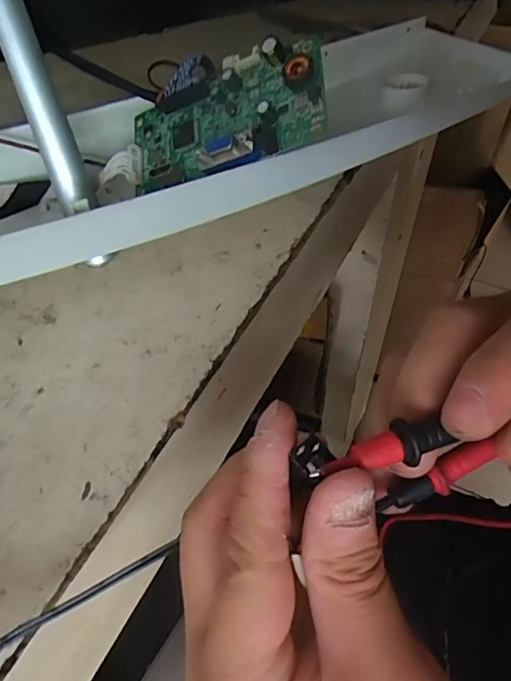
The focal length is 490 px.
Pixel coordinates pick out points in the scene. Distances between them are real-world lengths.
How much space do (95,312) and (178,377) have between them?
0.063 metres

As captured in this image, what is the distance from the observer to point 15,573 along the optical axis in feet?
0.598

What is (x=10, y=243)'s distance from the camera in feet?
0.704

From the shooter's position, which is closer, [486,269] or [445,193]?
[445,193]

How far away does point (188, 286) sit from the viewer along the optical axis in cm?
26.6

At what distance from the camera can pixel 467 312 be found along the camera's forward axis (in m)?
0.150

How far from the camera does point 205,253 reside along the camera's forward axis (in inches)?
11.05

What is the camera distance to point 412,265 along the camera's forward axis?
844mm

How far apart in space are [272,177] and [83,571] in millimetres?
195

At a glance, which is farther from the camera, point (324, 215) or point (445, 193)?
point (445, 193)

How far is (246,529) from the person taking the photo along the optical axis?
0.130 meters

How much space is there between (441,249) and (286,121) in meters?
0.630

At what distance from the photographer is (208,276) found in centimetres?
27.0

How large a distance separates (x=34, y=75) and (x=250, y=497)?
225 millimetres

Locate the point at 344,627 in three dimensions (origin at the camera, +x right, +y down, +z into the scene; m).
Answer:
(0.023, 0.073, 0.125)

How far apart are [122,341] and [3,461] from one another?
0.075m

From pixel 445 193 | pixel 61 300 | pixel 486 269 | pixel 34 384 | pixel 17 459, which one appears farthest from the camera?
pixel 486 269

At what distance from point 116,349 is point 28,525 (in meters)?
0.087

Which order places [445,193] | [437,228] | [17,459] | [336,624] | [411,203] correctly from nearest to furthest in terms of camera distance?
[336,624] < [17,459] < [411,203] < [445,193] < [437,228]

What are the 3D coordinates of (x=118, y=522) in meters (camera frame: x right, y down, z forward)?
(-0.055, 0.074, 0.198)

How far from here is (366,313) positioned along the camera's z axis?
2.046 ft

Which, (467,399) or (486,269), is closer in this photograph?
(467,399)

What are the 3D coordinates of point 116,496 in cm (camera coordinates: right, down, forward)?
(-5.6, 6.3, 19.8)
